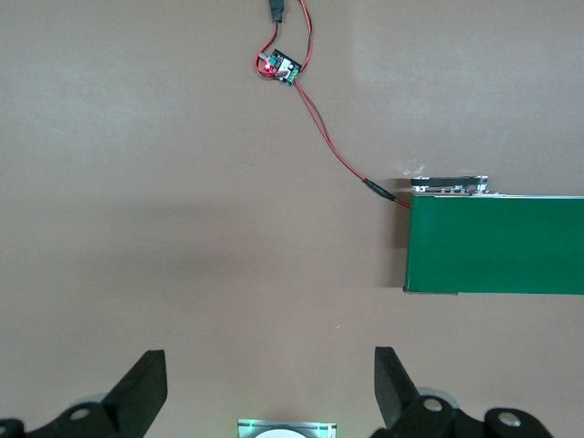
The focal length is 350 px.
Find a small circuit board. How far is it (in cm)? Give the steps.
Position in the image: (286, 68)
Edge pixels: (268, 58), (295, 76)
Apparent span = √((295 - 268)² + (76 - 58)²) = 32 px
True span ≈ 4.9 cm
Depth = focal length × true span / apparent span = 350 × 4.9 / 32 = 53.6 cm
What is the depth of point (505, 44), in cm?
52.1
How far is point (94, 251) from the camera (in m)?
0.63
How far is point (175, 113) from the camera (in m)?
0.57
